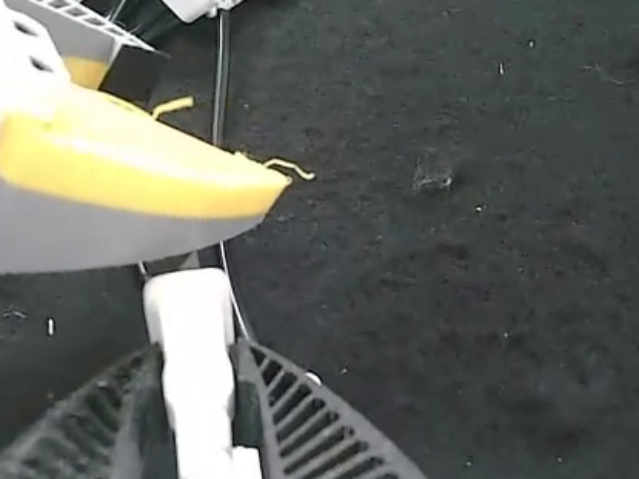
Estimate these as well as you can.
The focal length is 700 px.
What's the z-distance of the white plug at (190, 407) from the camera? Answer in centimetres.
Approximately 11.7 centimetres
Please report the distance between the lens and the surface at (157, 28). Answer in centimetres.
Approximately 25.3 centimetres
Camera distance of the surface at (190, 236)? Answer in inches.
Approximately 4.7 inches
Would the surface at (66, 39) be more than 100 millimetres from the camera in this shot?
Yes
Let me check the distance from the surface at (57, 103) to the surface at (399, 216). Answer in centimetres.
Approximately 14.8 centimetres
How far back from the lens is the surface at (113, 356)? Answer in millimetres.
Approximately 191 millimetres
